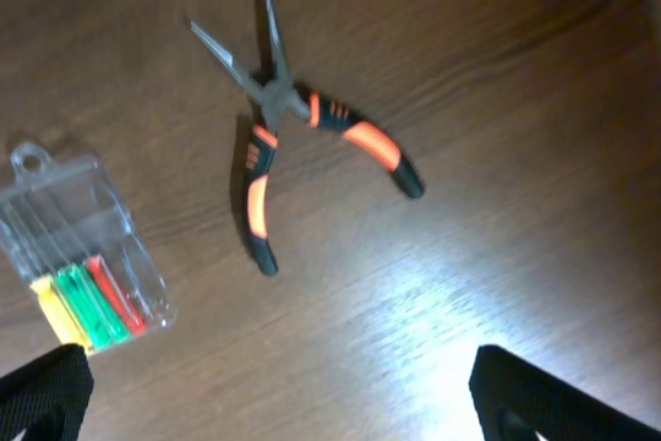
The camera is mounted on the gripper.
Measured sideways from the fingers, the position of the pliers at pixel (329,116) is three centimetres to the right.
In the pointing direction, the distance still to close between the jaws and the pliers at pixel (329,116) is sixteen centimetres.
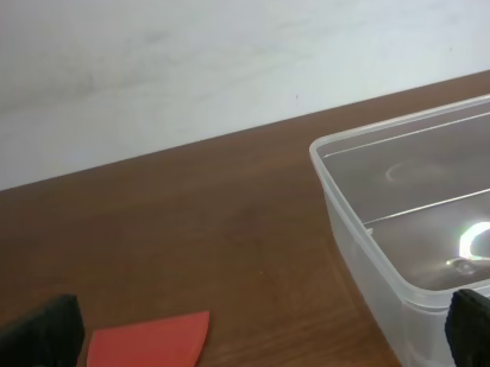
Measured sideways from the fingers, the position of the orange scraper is nine centimetres to the left.
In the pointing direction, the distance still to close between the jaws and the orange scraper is thirteen centimetres.
